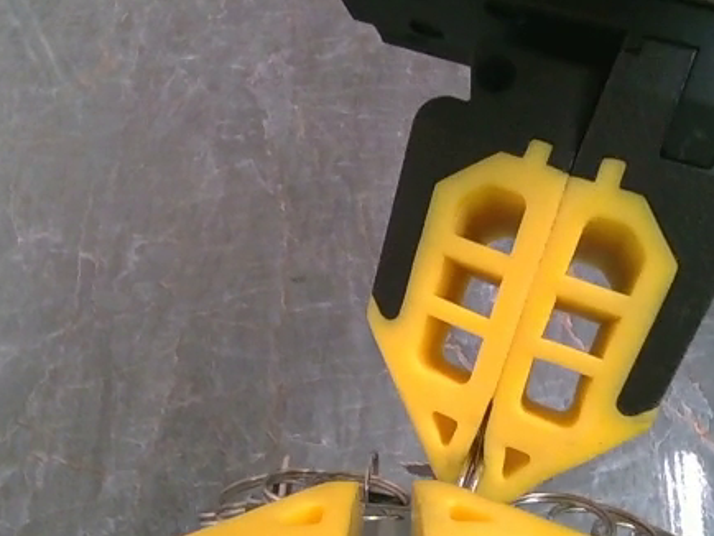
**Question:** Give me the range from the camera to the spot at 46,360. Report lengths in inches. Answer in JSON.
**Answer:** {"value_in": 13.7}

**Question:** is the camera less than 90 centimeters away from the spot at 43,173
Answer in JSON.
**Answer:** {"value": true}

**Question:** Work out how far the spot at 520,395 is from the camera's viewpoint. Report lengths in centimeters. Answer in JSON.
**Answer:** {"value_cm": 10.9}

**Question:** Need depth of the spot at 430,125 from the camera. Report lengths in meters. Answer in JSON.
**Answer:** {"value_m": 0.107}

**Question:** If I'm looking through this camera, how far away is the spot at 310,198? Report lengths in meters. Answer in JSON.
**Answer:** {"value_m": 0.406}

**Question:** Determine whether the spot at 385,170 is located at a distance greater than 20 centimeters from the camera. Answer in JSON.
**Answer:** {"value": true}

